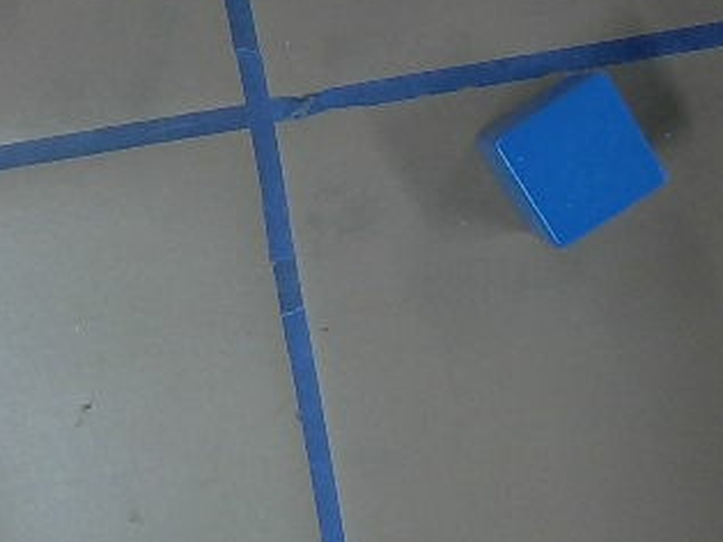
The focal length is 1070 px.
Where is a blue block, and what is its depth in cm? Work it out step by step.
Pixel: (572, 159)
Endpoints: (513, 196), (633, 120)
Size in the image = sqrt((633 - 513)^2 + (196 - 120)^2) = 142 px
Physical size ≈ 5.2 cm
Depth = focal length * physical size / size in the image = 1070 * 5.2 / 142 = 39.2 cm
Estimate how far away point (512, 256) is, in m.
0.452
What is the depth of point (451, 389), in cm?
46.0
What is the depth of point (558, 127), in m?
0.396
